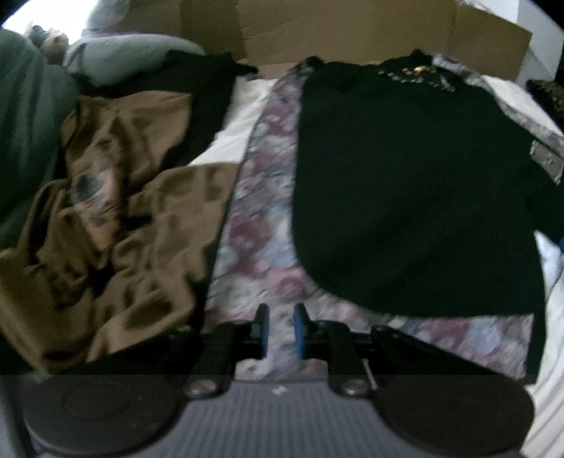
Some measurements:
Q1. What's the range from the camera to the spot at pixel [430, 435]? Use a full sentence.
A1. Looking through the camera, the spot at pixel [430, 435] is about 3 centimetres away.

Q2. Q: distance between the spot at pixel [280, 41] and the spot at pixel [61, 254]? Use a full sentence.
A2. The actual distance between the spot at pixel [280, 41] and the spot at pixel [61, 254] is close to 59 centimetres.

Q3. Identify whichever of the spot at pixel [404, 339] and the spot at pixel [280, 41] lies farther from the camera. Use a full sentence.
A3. Of the two, the spot at pixel [404, 339] and the spot at pixel [280, 41], the farther is the spot at pixel [280, 41].

